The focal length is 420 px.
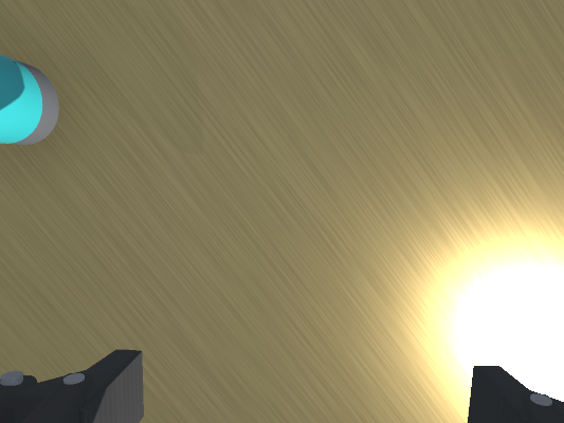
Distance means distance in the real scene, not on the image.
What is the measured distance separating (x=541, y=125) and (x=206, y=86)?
0.19 m

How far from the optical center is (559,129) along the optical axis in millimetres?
234

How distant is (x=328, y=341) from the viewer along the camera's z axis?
0.26 metres

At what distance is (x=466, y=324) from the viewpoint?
0.25m

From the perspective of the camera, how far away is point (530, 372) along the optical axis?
0.25 meters

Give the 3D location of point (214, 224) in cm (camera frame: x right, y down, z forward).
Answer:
(-4.1, 0.8, 25.9)

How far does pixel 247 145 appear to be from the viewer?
25.2cm

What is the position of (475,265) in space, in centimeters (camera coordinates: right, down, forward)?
(11.6, 3.3, 24.6)

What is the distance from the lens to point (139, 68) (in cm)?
25.3

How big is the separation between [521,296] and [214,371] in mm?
196

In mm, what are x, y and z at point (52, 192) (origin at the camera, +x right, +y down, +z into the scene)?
(-138, -11, 266)

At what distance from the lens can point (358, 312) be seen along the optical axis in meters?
0.26

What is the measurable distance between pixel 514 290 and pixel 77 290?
269mm

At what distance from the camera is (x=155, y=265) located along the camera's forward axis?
0.27 m

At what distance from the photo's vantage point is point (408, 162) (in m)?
0.24

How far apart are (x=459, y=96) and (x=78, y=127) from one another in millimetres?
220
